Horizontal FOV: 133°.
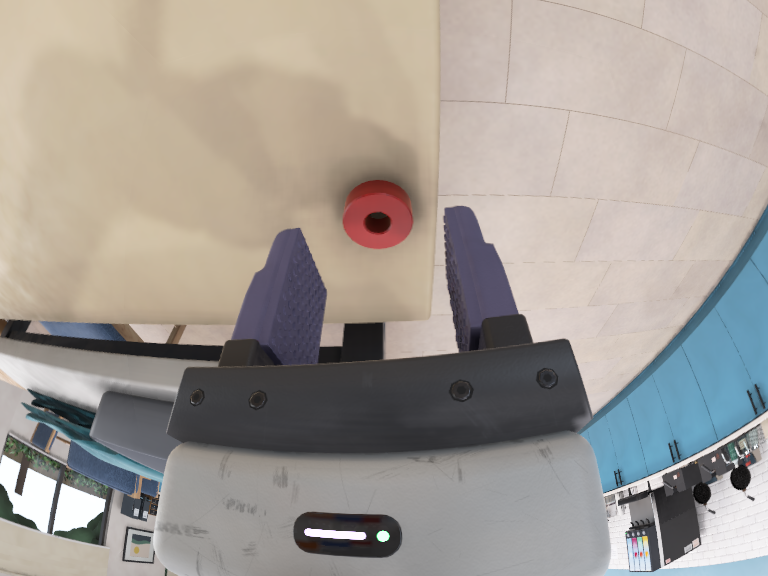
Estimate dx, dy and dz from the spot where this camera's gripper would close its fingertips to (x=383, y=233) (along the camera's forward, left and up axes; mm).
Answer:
(16, -2, 11)

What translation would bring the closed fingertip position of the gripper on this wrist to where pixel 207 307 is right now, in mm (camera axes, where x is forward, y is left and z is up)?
(76, 120, -27)

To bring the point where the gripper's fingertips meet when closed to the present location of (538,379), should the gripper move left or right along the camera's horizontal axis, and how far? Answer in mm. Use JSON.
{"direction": "right", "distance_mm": 33}

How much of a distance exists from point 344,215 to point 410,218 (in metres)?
0.028

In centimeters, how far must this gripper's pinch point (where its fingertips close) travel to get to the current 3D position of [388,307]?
7.9

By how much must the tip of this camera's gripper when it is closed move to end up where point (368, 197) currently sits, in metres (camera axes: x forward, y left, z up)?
(0.002, 0.004, 0.024)

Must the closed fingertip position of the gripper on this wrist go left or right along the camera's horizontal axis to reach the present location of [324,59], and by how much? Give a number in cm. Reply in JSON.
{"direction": "left", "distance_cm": 2.0}

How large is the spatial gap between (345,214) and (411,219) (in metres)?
0.029

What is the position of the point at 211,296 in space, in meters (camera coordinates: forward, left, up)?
(0.198, 0.114, -0.006)

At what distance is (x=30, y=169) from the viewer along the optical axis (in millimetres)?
111

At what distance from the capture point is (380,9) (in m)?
0.085

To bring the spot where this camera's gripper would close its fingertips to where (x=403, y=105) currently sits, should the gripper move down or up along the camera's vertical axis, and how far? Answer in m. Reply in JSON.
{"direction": "up", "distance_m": 0.057}

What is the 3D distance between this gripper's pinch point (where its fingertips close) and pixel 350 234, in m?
0.023

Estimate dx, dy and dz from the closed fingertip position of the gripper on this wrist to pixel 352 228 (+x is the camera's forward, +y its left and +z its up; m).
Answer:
(0.014, 0.012, 0.013)

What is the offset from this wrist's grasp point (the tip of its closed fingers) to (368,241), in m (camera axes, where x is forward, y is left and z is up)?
(0.019, 0.005, 0.008)

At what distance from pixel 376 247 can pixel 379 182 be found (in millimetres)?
31

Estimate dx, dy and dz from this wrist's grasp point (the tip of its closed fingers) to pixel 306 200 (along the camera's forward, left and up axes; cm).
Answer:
(1.6, 3.4, 2.7)

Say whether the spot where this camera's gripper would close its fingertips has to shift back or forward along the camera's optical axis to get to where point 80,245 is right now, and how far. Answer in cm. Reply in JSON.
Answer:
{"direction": "forward", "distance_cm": 2.9}

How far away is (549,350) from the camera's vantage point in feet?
0.206

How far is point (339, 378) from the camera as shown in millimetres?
67
